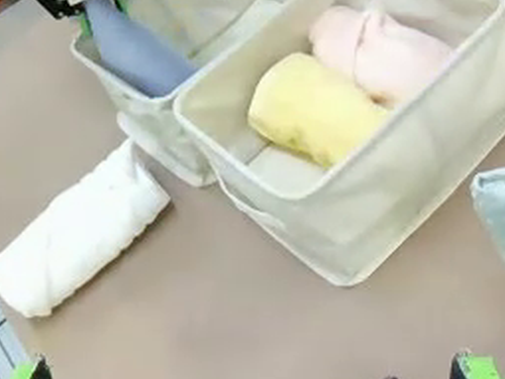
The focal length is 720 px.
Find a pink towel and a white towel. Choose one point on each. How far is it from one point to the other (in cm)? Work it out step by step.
Pink towel: at (389, 58), depth ≈ 70.3 cm
White towel: at (98, 217), depth ≈ 75.0 cm
Offset across the image ≈ 34.1 cm
Depth offset = 75.0 − 70.3 = 4.7 cm
Straight-line distance = √(offset across the image² + depth offset²) = √(34.1² + 4.7²) = 34.4 cm
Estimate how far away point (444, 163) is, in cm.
64.1
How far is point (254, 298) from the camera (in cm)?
68.7
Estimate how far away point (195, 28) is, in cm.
93.9
